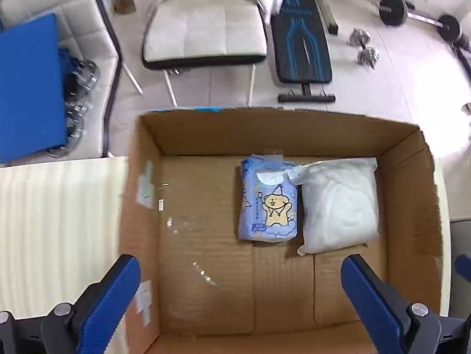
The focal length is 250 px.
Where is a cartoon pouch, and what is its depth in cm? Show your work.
Location: (268, 210)
Opposite edges: (267, 241), (270, 157)
Apparent span = √((270 − 267)² + (241 − 157)²) = 84 px
Physical span ≈ 10.1 cm
Depth = focal length × physical span / apparent span = 250 × 10.1 / 84 = 30.1 cm
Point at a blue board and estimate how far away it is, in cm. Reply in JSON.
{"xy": [27, 129], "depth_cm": 55.7}
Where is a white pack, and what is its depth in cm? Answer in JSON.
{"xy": [338, 190], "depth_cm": 28.1}
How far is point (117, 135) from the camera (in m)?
1.06
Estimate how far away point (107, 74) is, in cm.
70.1
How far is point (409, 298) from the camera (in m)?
0.25
